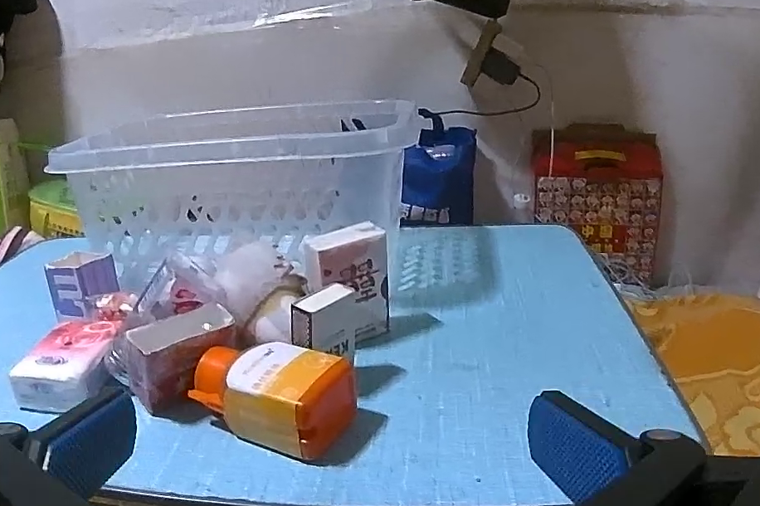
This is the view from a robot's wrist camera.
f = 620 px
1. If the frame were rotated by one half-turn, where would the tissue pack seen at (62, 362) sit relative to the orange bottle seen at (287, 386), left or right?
Right.
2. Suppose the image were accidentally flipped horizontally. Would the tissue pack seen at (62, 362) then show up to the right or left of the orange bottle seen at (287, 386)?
Right.
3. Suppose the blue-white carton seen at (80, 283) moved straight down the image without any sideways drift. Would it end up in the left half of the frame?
Yes.
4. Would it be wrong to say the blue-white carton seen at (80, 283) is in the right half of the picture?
Yes.
